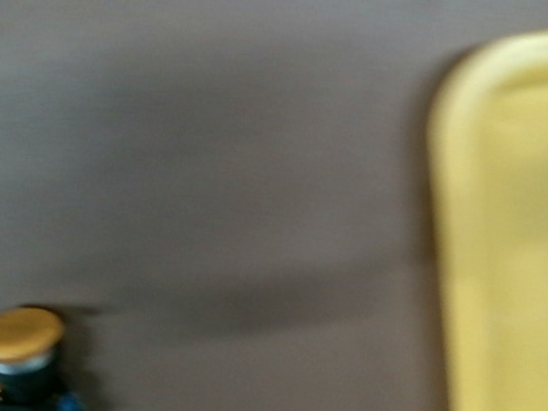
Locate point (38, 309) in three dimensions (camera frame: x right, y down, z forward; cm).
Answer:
(-12.1, 5.4, 27.5)

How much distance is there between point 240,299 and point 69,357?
0.102 meters

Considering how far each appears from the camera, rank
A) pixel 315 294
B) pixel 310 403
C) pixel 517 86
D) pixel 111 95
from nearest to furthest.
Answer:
pixel 517 86, pixel 111 95, pixel 315 294, pixel 310 403

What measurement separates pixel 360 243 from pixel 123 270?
0.393 ft

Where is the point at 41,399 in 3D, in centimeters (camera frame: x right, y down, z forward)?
(-11.8, 9.9, 26.8)

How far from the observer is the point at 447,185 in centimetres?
21.2

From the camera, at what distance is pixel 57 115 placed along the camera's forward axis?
0.811 feet

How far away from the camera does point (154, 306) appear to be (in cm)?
27.3

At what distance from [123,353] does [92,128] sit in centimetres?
12.0

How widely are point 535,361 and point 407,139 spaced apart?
0.462 ft

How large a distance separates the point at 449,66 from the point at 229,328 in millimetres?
166

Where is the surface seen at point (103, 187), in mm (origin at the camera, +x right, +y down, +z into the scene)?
(-81, -8, 256)

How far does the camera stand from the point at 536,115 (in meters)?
0.226

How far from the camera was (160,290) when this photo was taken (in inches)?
10.62

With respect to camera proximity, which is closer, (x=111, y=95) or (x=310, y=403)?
(x=111, y=95)

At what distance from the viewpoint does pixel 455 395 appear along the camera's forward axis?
24.4 cm

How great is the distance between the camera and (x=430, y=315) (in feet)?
0.852

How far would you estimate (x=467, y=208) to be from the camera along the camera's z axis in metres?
0.214

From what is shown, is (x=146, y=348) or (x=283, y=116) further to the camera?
(x=146, y=348)

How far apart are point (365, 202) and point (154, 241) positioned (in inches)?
4.15

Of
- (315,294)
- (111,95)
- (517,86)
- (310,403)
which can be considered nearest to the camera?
(517,86)

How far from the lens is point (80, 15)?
0.765ft

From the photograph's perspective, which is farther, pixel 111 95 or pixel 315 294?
pixel 315 294
